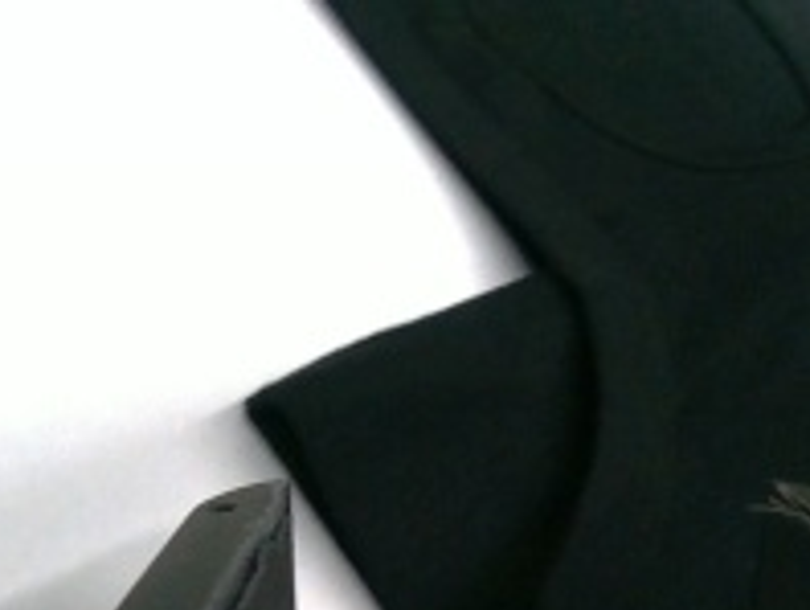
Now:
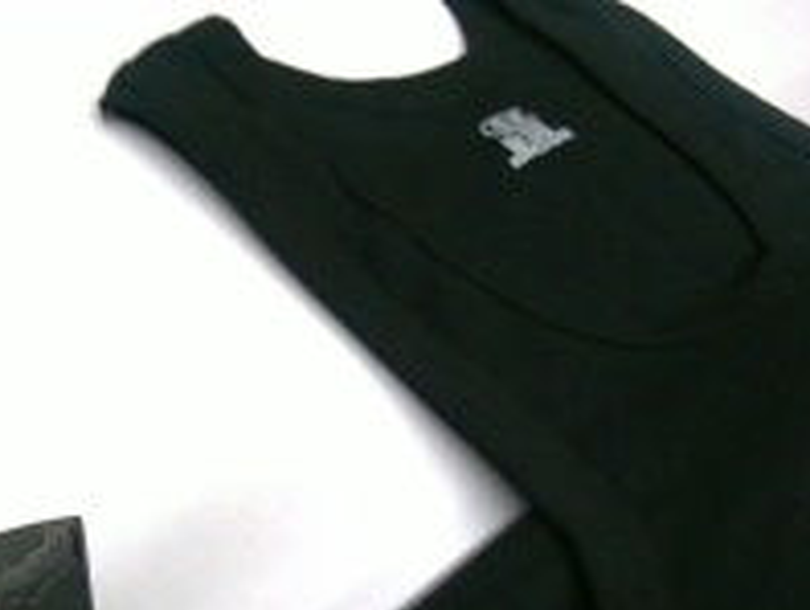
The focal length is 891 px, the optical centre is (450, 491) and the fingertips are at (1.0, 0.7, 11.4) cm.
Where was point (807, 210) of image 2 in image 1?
out of view
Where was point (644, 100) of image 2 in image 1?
out of view
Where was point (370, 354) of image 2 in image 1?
[403, 103]
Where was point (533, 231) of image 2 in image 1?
[592, 44]
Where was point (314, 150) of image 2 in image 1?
out of view
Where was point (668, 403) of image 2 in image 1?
[698, 212]
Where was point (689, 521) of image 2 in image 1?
[699, 313]
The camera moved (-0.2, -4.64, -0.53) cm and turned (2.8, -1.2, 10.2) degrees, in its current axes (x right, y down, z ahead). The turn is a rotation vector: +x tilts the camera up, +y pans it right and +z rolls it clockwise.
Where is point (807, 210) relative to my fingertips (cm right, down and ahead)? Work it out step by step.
Same point in image 1: out of view, so can't triangulate
Estimated depth ≈ 29.9 cm
Right of the camera = (x − centre x) × depth / focal length = (807 − 450) × 29.9 / 891 = 12.0 cm
Down from the camera = (y − centre y) × depth / focal length = (210 − 491) × 29.9 / 891 = -9.4 cm
Offset = (right, down, depth) − fingertips = (12.0, -9.4, 29.9) − (1.0, 0.7, 11.4) = (11.0, -10.1, 18.5) cm
Between the fingers? no
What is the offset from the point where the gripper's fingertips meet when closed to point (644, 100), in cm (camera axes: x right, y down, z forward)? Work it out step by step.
Same point in image 1: out of view, so can't triangulate
Estimated depth ≈ 32.0 cm
Right of the camera ≈ 7.0 cm
Down from the camera ≈ -14.2 cm
Offset = (right, down, depth) − fingertips = (7.0, -14.2, 32.0) − (1.0, 0.7, 11.4) = (6.0, -14.9, 20.6) cm
Between the fingers? no
